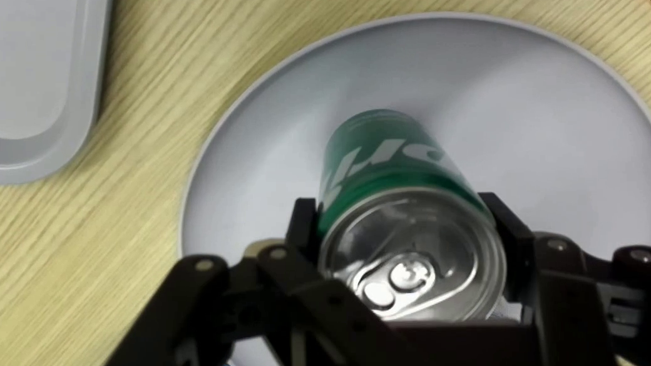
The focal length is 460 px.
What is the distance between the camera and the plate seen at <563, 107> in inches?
The range from the camera to the plate seen at <563, 107> is 9.0 inches.
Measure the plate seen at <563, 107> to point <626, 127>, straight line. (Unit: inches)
The vector from the plate seen at <563, 107> to point <626, 127> has a length of 1.2 inches.
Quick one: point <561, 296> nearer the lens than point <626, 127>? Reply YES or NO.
YES
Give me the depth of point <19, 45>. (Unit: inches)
In this image, the depth of point <19, 45> is roughly 8.6 inches.
